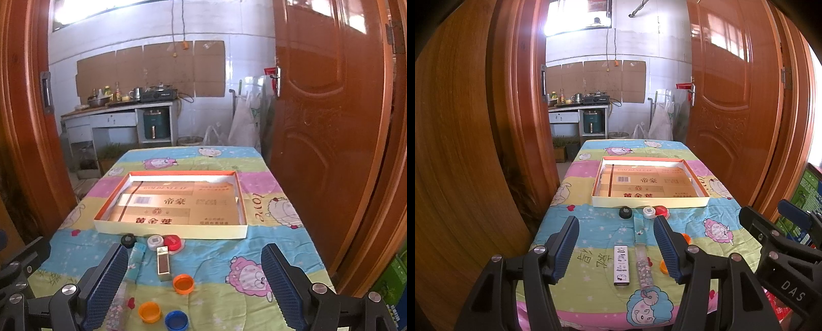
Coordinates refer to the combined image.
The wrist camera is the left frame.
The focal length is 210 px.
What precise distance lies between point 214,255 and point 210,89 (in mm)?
2135

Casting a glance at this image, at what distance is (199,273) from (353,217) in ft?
1.720

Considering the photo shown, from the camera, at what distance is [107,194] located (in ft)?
1.679

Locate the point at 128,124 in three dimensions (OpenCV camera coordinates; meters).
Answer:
(-0.707, -0.398, 1.861)

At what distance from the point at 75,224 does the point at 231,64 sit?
87.10 inches

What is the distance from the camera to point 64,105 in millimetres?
2234

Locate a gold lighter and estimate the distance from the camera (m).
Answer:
(163, 265), 0.287 m

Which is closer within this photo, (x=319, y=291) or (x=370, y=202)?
(x=319, y=291)

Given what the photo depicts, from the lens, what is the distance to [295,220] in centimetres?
40.8

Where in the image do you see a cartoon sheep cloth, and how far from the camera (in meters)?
(253,276), 0.280 meters

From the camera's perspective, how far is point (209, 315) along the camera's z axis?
0.721ft

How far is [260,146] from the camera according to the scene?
182.9cm

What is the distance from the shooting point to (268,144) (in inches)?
69.73

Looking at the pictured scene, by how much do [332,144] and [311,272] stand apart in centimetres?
52.4

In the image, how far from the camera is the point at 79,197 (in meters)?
1.258

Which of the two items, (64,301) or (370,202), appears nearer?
(64,301)

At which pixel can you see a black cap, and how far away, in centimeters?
(128, 240), 34.6 centimeters

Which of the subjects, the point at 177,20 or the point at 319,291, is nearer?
the point at 319,291

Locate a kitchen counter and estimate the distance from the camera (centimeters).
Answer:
[119, 111], 179.6 centimeters

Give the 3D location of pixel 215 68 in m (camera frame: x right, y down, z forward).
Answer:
(0.135, -1.074, 2.132)

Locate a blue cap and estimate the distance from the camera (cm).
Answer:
[176, 321], 20.8 cm

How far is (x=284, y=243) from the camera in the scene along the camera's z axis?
0.345 metres

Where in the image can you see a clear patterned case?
(115, 313)
